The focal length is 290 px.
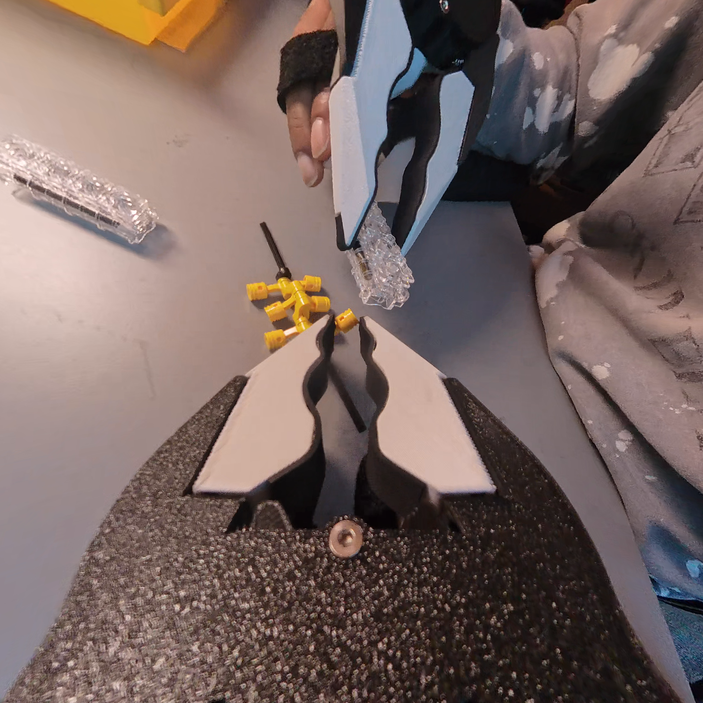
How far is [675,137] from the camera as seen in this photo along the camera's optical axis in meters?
0.196

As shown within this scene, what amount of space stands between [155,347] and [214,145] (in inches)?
6.32

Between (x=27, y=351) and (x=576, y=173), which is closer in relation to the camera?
(x=27, y=351)

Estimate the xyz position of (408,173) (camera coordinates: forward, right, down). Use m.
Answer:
(0.154, 0.030, -0.093)

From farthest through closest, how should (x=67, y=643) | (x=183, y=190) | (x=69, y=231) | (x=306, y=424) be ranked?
(x=183, y=190) → (x=69, y=231) → (x=306, y=424) → (x=67, y=643)

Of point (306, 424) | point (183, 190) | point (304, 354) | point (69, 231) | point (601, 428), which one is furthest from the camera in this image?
point (601, 428)

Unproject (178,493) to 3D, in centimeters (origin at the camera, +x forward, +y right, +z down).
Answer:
(6.3, -3.7, 3.0)

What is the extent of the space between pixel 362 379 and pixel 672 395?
0.192m

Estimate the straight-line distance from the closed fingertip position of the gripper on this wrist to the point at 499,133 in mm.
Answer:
267

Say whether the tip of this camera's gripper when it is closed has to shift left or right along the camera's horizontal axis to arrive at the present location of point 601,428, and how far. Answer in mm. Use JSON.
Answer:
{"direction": "right", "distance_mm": 183}

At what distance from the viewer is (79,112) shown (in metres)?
0.185

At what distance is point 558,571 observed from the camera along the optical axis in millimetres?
52

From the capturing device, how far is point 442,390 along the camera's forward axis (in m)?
0.091

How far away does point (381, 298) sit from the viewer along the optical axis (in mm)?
133

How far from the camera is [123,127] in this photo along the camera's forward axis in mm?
192

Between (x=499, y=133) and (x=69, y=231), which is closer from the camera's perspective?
(x=69, y=231)

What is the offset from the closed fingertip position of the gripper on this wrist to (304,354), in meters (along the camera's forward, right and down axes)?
(-0.046, -0.017, 0.015)

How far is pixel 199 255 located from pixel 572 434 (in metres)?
0.286

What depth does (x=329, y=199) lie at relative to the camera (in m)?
0.232

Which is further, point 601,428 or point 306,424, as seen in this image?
point 601,428

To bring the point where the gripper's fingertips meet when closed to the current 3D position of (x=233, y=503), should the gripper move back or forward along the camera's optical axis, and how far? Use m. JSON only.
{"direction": "back", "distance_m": 0.091}

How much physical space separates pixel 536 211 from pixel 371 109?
0.351 metres

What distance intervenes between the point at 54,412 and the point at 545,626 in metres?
0.174

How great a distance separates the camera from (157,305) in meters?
0.155

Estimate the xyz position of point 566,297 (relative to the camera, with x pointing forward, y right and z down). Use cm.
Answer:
(24.4, 17.7, -4.4)

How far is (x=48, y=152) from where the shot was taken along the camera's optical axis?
147mm

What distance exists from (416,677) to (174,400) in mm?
140
